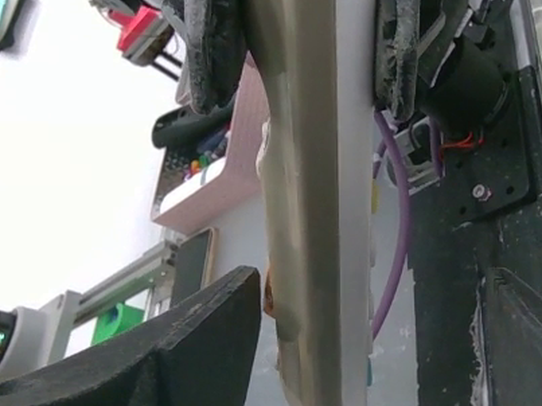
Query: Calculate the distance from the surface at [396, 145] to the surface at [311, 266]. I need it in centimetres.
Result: 38.3 cm
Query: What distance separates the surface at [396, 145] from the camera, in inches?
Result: 18.9 in
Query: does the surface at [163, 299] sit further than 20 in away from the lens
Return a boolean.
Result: true
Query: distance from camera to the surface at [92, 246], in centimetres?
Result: 258.9 cm
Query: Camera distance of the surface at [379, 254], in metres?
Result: 0.467 m
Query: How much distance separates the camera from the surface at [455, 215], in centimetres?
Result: 41.4 cm
